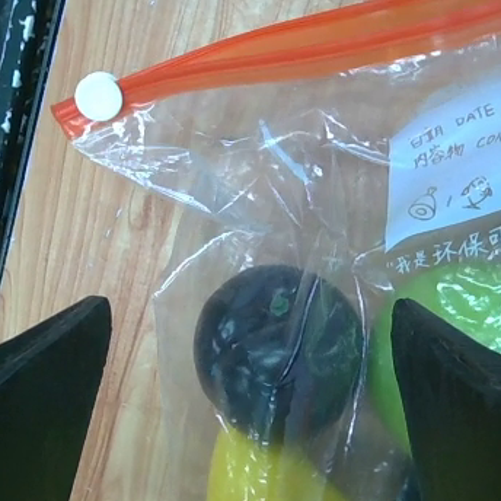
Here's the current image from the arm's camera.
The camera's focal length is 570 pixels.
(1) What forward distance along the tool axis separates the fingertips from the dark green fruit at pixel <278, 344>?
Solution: 0.6 inches
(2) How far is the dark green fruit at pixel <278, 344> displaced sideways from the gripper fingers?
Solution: right: 0.3 inches
